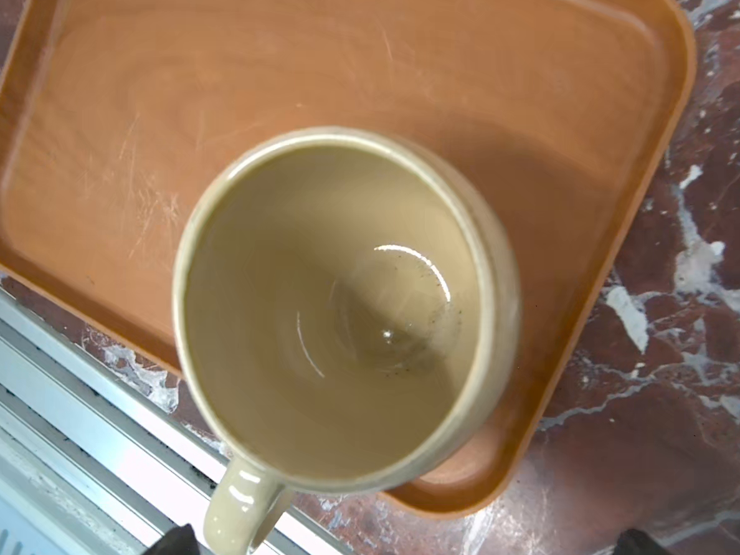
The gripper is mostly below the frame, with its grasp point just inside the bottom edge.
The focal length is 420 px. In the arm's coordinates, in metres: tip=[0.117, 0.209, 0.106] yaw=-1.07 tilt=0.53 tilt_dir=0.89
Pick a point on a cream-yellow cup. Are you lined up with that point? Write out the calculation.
Cream-yellow cup: pixel (344, 313)
Going straight down, the gripper lands at: (441, 429)
Gap right in the image ~ -0.041 m
Gap up in the image ~ 0.049 m
Image right, in the arm's axes = (cos(yaw), sin(yaw)) = (cos(-1.07), sin(-1.07)) = (0.480, -0.877)
Image up, in the arm's axes = (-sin(yaw), cos(yaw)) = (0.877, 0.480)
Move = gap right * image right + gap up * image up = -0.041 * (0.480, -0.877) + 0.049 * (0.877, 0.480) = (0.023, 0.059) m
New position = tip + move = (0.117, 0.209) + (0.023, 0.059) = (0.140, 0.268) m
Length of the move = sqrt(0.023**2 + 0.059**2) = 0.063 m
Lined up (within 0.02 m)? 0.063 >= 0.02, so no
